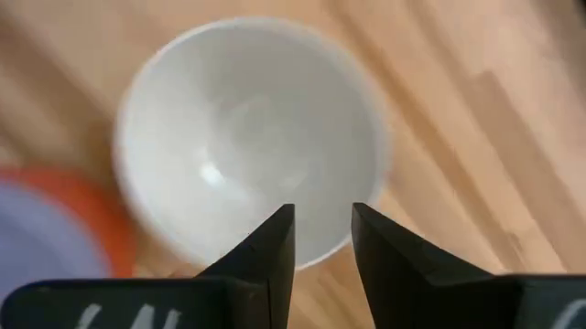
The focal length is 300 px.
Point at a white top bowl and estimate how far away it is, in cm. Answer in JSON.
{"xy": [249, 129], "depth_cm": 23.9}
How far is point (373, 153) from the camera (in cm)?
17.2
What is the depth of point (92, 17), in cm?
21.6
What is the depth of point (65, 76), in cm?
22.8
